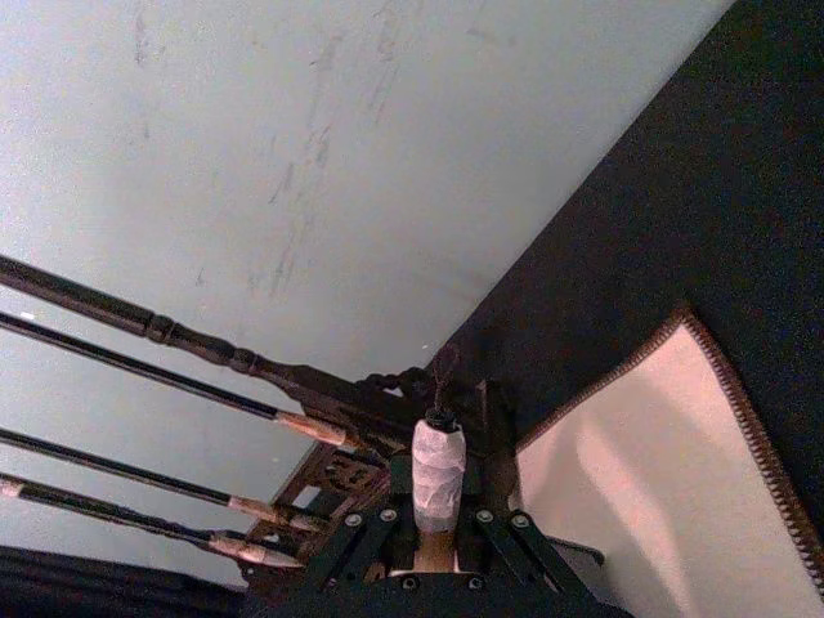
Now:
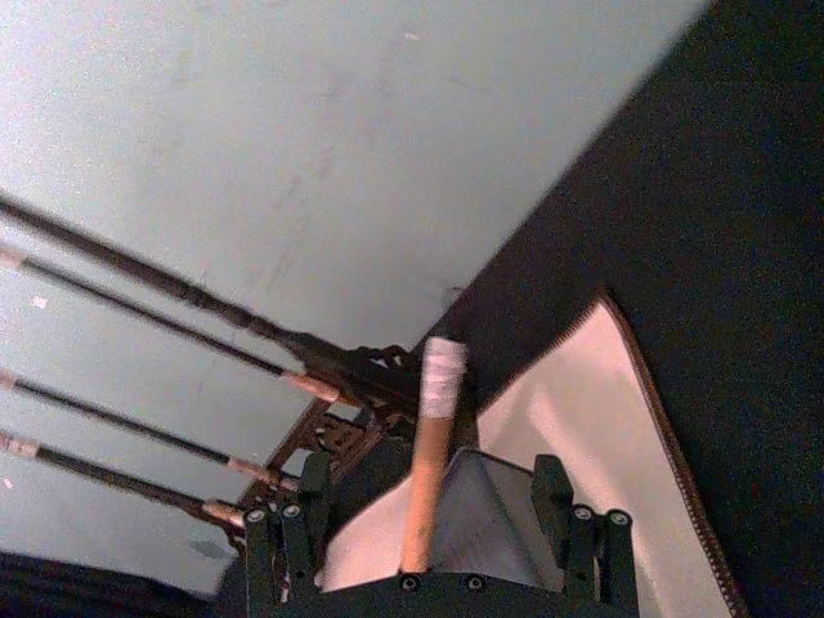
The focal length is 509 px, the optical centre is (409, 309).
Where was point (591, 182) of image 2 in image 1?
[654, 154]
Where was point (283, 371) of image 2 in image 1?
[278, 412]
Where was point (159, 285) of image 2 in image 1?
[112, 318]
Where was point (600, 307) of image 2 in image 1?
[682, 329]
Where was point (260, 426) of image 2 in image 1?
[276, 434]
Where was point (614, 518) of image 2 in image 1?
on the gripper
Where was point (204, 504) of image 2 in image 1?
[210, 539]
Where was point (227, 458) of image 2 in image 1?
[227, 498]
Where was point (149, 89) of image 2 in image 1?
[106, 68]
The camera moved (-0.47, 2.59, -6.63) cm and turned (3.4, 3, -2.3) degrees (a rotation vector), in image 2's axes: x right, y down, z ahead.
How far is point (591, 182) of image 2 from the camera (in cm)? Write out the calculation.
In image 1: (654, 154)
Lens distortion: small
Corrected for the turn = (654, 154) rotated by (-3.4, -3, 2.3) degrees = (624, 199)
Shift in x = 624 - 591 = 33 px
Pixels from centre = 624 - 409 = 215 px
Depth = (focal length × move right - pixels from centre × move ahead) / shift = (509 × (-0.47) - 215 × (-6.63)) / 33 = (-239.23 - (-1425.45)) / 33 = 1186.22 / 33 = 35.9 cm
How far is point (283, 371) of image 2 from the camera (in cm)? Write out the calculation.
In image 1: (278, 412)
Lens distortion: small
Corrected for the turn = (278, 412) rotated by (-3.4, -3, 2.3) degrees = (242, 440)
Shift in y = 440 - 371 = 69 px
Pixels from centre = 440 - 309 = 131 px
Depth = (focal length × move down - pixels from centre × move ahead) / shift = (509 × 2.59 - 131 × (-6.63)) / 69 = (1318.31 - (-868.53)) / 69 = 2186.84 / 69 = 31.7 cm
